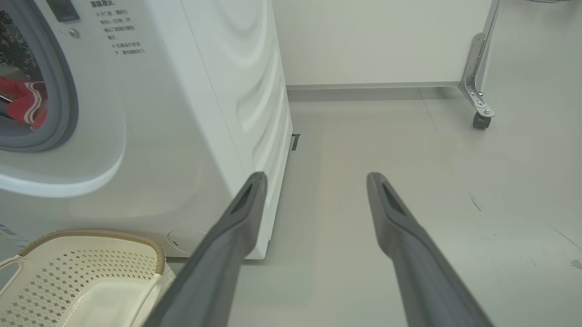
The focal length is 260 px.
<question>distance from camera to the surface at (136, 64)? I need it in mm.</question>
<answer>About 255mm.</answer>
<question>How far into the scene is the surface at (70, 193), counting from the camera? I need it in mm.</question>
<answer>Maybe 415mm.</answer>
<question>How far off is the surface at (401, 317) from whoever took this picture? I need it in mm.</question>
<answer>Looks like 413mm.</answer>
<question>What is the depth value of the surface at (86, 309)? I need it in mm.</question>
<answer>Maybe 507mm.</answer>
